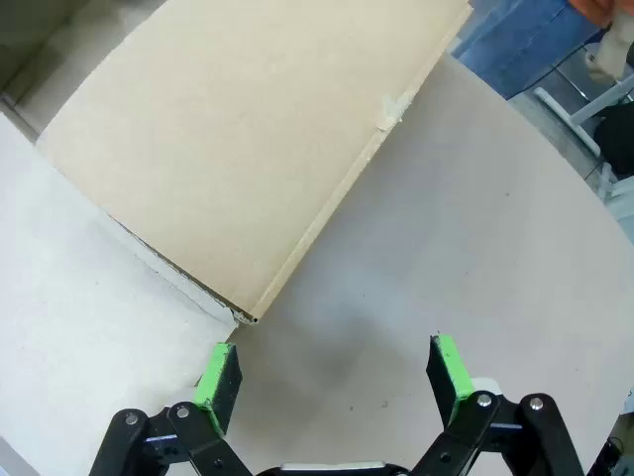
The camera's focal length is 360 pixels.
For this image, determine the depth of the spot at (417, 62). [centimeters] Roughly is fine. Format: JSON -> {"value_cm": 17}
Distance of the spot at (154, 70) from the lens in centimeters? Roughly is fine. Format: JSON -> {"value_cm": 13}
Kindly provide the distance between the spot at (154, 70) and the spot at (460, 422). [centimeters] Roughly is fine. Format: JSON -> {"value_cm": 17}
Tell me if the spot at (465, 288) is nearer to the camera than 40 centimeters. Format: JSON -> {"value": true}
